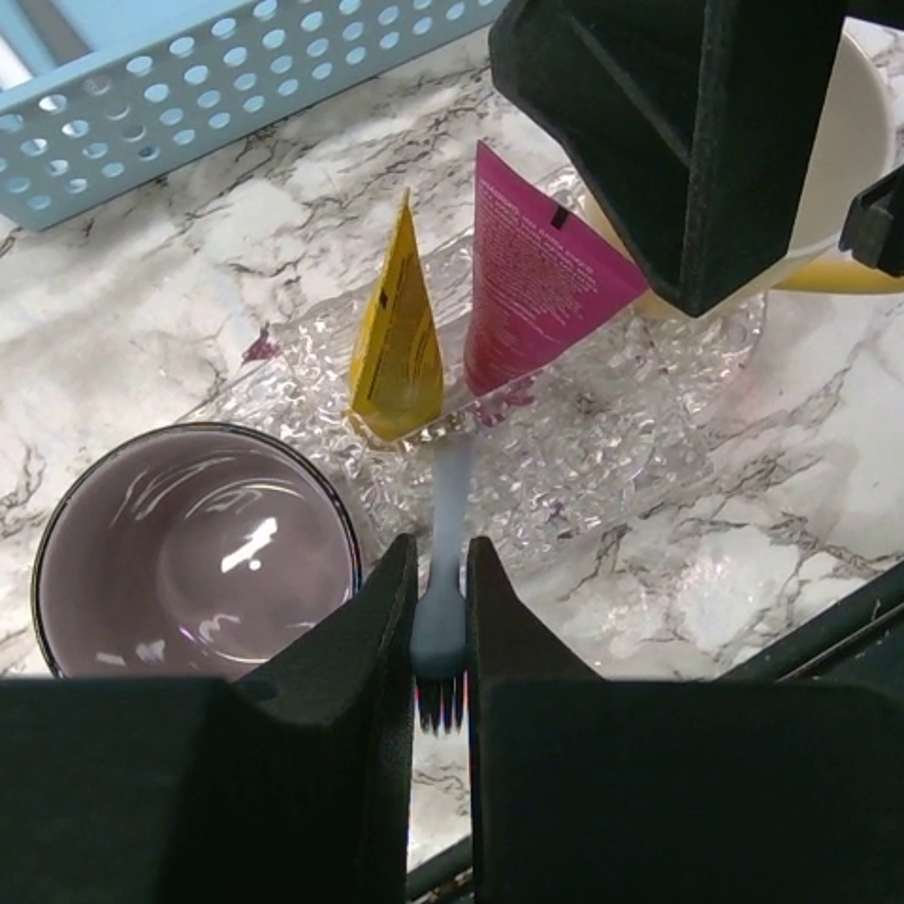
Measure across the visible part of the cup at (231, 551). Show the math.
Real span ~ 8.7 cm
Opposite edges: (40, 549), (361, 553)
Span in pixels = sqrt((361 - 40)**2 + (553 - 549)**2) = 321 px
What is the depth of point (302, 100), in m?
0.298
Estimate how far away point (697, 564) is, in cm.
30.4
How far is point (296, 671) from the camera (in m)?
0.082
